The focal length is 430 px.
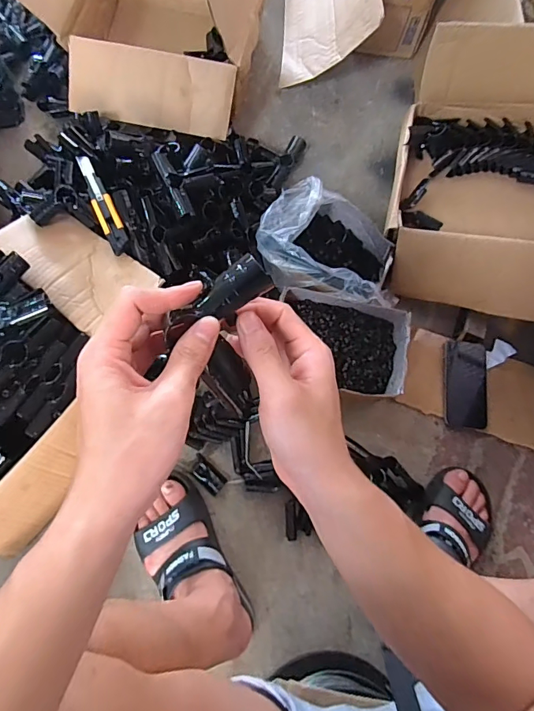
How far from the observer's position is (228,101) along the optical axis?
75.7 cm

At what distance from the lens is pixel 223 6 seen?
0.682 meters

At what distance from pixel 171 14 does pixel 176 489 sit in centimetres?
102.7

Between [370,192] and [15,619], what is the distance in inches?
33.16

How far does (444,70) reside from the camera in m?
0.678

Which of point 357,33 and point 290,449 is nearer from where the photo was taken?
point 290,449

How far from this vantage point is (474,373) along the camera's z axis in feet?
2.493

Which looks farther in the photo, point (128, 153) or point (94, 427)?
point (128, 153)

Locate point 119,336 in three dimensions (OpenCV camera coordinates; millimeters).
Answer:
(-88, -13, 251)

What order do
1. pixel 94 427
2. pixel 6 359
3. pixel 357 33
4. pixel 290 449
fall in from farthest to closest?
pixel 357 33
pixel 6 359
pixel 290 449
pixel 94 427

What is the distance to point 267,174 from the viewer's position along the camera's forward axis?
2.626ft

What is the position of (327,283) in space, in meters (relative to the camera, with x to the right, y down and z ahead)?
(0.095, -0.119, 0.680)

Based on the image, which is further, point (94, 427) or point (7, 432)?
point (7, 432)

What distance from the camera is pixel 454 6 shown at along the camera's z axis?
84.6 centimetres

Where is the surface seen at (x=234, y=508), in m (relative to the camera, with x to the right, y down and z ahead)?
(-0.054, 0.234, 0.712)

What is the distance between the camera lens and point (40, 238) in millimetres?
644

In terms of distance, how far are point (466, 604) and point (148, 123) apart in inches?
32.79

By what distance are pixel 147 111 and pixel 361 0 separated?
46.5 cm

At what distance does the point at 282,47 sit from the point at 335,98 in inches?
7.66

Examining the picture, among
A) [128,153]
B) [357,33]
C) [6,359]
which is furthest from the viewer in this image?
[357,33]

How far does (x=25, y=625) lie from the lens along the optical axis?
0.722ft

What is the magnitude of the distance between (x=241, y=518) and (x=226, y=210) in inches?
19.49

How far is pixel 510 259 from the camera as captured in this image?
0.652 metres
